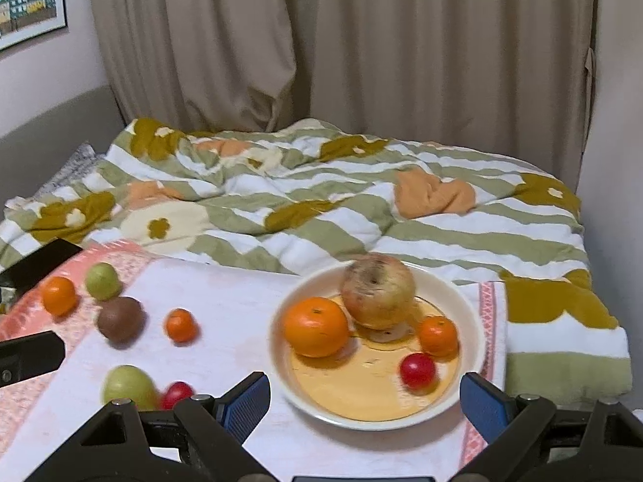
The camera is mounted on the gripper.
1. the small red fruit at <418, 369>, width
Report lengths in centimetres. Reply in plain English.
The estimated width of the small red fruit at <418, 369> is 3.1 centimetres.
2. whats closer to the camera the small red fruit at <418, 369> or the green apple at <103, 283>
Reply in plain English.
Of the small red fruit at <418, 369> and the green apple at <103, 283>, the one in front from the camera's view is the small red fruit.
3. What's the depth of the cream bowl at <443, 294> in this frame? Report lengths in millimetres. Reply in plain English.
The cream bowl at <443, 294> has a depth from the camera of 373 millimetres.
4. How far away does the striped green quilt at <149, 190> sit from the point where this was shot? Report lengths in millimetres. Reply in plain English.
Seen from the camera, the striped green quilt at <149, 190> lies at a depth of 977 millimetres.
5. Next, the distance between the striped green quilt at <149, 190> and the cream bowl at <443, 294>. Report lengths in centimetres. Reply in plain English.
A string stretched from the striped green quilt at <149, 190> to the cream bowl at <443, 294> would measure 101.9 centimetres.
